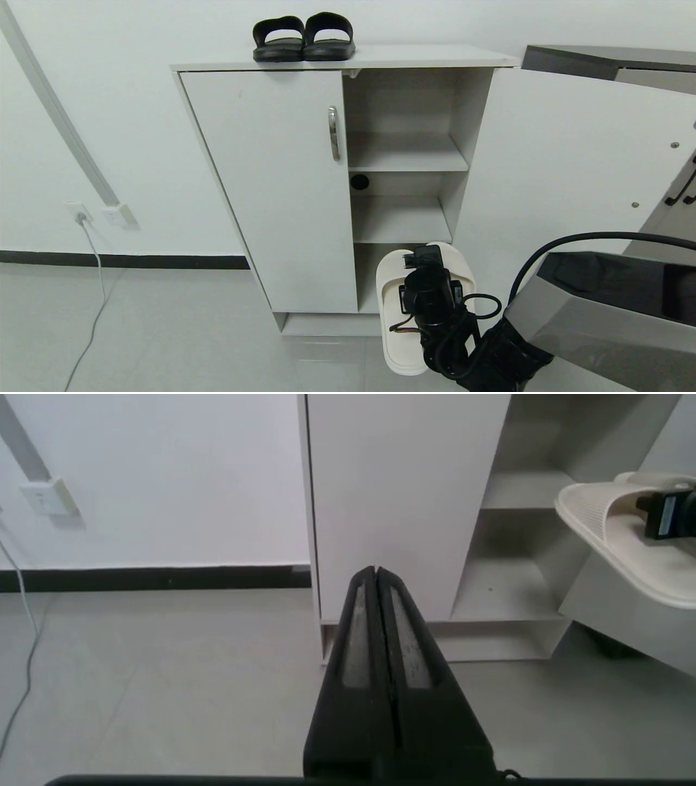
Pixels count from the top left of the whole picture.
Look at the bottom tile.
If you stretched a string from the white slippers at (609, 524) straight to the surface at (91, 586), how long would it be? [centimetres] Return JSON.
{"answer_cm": 97}
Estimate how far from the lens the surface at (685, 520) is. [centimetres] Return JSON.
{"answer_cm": 30}
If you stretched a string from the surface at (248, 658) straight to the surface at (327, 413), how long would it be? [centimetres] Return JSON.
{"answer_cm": 50}
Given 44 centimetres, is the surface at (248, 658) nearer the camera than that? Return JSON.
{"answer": false}
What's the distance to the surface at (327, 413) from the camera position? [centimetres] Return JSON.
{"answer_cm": 39}
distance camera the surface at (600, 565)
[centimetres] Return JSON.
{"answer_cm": 53}
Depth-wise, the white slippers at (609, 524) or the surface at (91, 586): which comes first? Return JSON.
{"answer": "white slippers at (609, 524)"}
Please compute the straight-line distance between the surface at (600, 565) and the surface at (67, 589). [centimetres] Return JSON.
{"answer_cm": 108}
